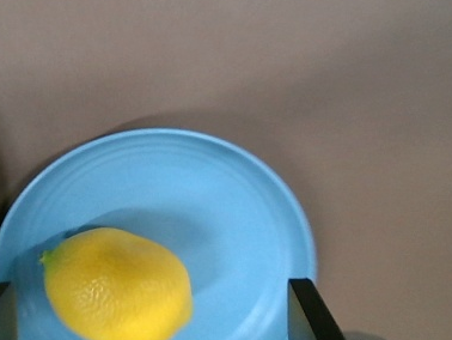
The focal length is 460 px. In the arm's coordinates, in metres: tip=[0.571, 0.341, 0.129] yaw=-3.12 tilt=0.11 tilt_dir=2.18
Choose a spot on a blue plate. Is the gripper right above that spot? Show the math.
Blue plate: at (182, 188)
Where the gripper would land: (151, 169)
Offset right in the image: about 0.019 m
Offset up in the image: about -0.013 m
Image right, in the arm's axes = (cos(yaw), sin(yaw)) = (cos(-3.12), sin(-3.12)) = (-1.000, -0.022)
Image up, in the arm's axes = (-sin(yaw), cos(yaw)) = (0.022, -1.000)
Move = offset right * image right + offset up * image up = 0.019 * (-1.000, -0.022) + (-0.013) * (0.022, -1.000) = (-0.019, 0.013) m
Goal = tip + move = (0.571, 0.341) + (-0.019, 0.013) = (0.552, 0.354) m
Length of the move = sqrt((-0.019)^2 + 0.013^2) = 0.023 m
Lined up (within 0.02 m)? 0.023 >= 0.02, so no
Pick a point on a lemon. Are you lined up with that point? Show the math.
Lemon: at (117, 289)
Where the gripper would land: (151, 169)
Offset right in the image: about -0.020 m
Offset up in the image: about -0.051 m
Image right, in the arm's axes = (cos(yaw), sin(yaw)) = (cos(-3.12), sin(-3.12)) = (-1.000, -0.022)
Image up, in the arm's axes = (-sin(yaw), cos(yaw)) = (0.022, -1.000)
Move = offset right * image right + offset up * image up = -0.020 * (-1.000, -0.022) + (-0.051) * (0.022, -1.000) = (0.019, 0.051) m
Goal = tip + move = (0.571, 0.341) + (0.019, 0.051) = (0.590, 0.392) m
Length of the move = sqrt(0.019^2 + 0.051^2) = 0.054 m
Lined up (within 0.02 m)? 0.054 >= 0.02, so no
